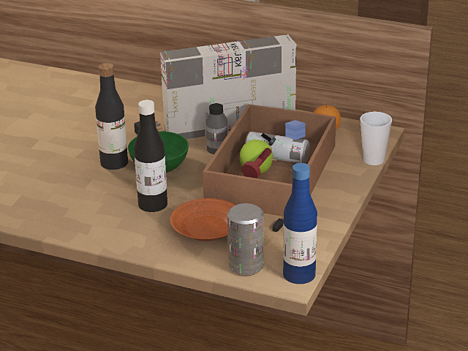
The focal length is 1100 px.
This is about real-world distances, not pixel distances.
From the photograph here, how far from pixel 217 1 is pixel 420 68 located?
522 millimetres

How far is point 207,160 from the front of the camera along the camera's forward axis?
239.3 cm

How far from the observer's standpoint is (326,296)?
303.9 cm

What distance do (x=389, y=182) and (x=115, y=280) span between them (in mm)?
954

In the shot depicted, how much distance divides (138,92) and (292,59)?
430mm

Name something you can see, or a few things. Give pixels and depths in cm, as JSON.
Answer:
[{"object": "plate", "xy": [202, 219], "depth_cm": 219.3}, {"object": "bottle", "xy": [110, 122], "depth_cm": 230.6}]

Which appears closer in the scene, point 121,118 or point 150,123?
point 150,123

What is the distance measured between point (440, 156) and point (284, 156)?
64.69 inches

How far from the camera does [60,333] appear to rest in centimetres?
308.8

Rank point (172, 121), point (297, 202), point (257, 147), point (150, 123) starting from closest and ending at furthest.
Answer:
point (297, 202) → point (150, 123) → point (257, 147) → point (172, 121)

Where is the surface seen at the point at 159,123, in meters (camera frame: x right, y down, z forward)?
(-0.170, -0.117, 2.502)

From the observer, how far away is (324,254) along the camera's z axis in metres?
2.091

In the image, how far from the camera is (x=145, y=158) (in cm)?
215.8

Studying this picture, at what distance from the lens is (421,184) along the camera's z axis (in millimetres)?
3718

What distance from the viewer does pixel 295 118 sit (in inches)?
95.39

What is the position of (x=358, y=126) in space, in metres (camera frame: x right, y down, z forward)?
(0.283, -0.110, 2.508)

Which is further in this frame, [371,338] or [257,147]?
[371,338]

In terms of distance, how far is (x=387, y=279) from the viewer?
2.931 m
